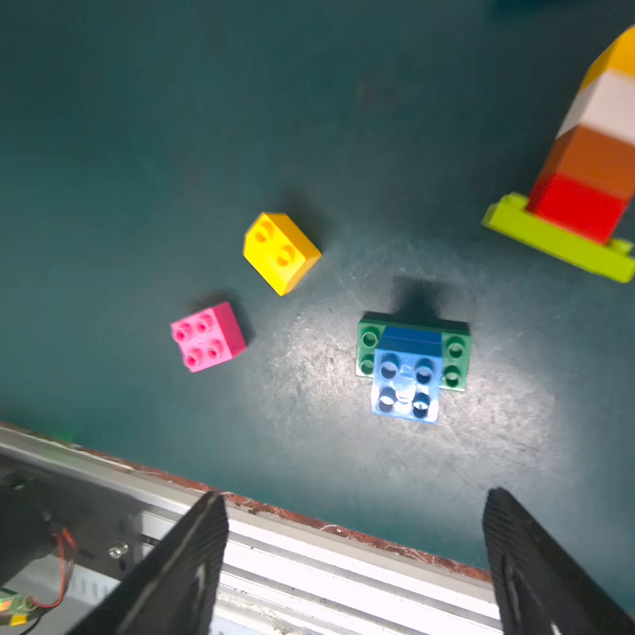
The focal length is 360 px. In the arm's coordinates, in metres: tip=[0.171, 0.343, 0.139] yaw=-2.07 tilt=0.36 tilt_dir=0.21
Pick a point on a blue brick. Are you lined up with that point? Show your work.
Blue brick: at (408, 360)
Where the gripper would land: (386, 391)
Error right in the image ~ 0.010 m
Error up in the image ~ 0.015 m
Image right, in the arm's axes = (cos(yaw), sin(yaw)) = (cos(-2.07), sin(-2.07)) = (-0.479, -0.878)
Image up, in the arm's axes = (-sin(yaw), cos(yaw)) = (0.878, -0.479)
Move = error right * image right + error up * image up = 0.010 * (-0.479, -0.878) + 0.015 * (0.878, -0.479) = (0.008, -0.016) m
New position = tip + move = (0.171, 0.343) + (0.008, -0.016) = (0.179, 0.327) m
Length of the move = sqrt(0.008**2 + (-0.016)**2) = 0.018 m
Lined up (within 0.02 m)? 0.018 < 0.02, so yes
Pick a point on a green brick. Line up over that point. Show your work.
Green brick: at (457, 340)
Where the gripper would land: (386, 391)
Error right in the image ~ 0.034 m
Error up in the image ~ 0.016 m
Image right, in the arm's axes = (cos(yaw), sin(yaw)) = (cos(-2.07), sin(-2.07)) = (-0.479, -0.878)
Image up, in the arm's axes = (-sin(yaw), cos(yaw)) = (0.878, -0.479)
Move = error right * image right + error up * image up = 0.034 * (-0.479, -0.878) + 0.016 * (0.878, -0.479) = (-0.002, -0.038) m
New position = tip + move = (0.171, 0.343) + (-0.002, -0.038) = (0.169, 0.305) m
Length of the move = sqrt((-0.002)**2 + (-0.038)**2) = 0.038 m
Lined up already (within 0.02 m)? 0.038 >= 0.02, so no
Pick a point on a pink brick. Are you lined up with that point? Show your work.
Pink brick: at (207, 334)
Where the gripper would land: (386, 391)
Error right in the image ~ -0.115 m
Error up in the image ~ 0.012 m
Image right, in the arm's axes = (cos(yaw), sin(yaw)) = (cos(-2.07), sin(-2.07)) = (-0.479, -0.878)
Image up, in the arm's axes = (-sin(yaw), cos(yaw)) = (0.878, -0.479)
Move = error right * image right + error up * image up = -0.115 * (-0.479, -0.878) + 0.012 * (0.878, -0.479) = (0.066, 0.095) m
New position = tip + move = (0.171, 0.343) + (0.066, 0.095) = (0.237, 0.438) m
Length of the move = sqrt(0.066**2 + 0.095**2) = 0.116 m
Lined up (within 0.02 m)? 0.116 >= 0.02, so no
